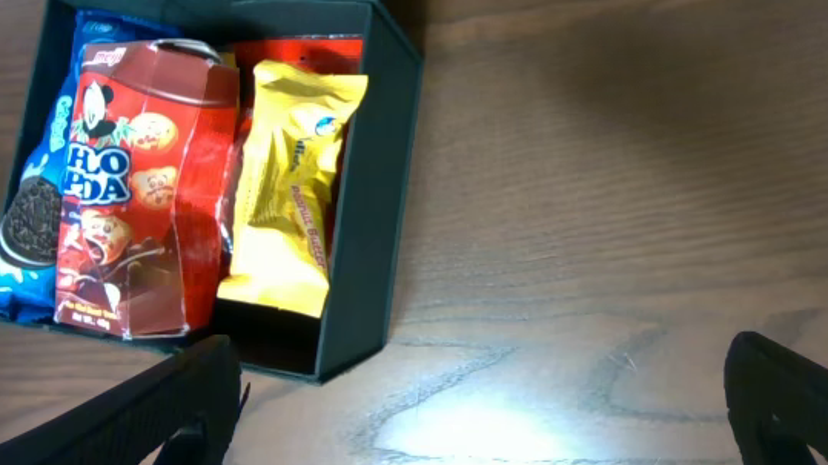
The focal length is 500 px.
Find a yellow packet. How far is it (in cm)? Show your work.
Pixel: (306, 102)
Edge pixels: (273, 305), (311, 72)
Size in the image = √((311 - 273)² + (305 - 72)²) = 236 px
Actual size ≈ 11.4 cm
Depth = focal length × actual size / size in the image = 500 × 11.4 / 236 = 24.2 cm
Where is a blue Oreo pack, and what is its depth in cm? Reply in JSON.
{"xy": [26, 238], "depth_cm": 24.5}
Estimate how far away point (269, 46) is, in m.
0.284
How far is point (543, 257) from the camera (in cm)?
28.8
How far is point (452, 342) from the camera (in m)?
0.292
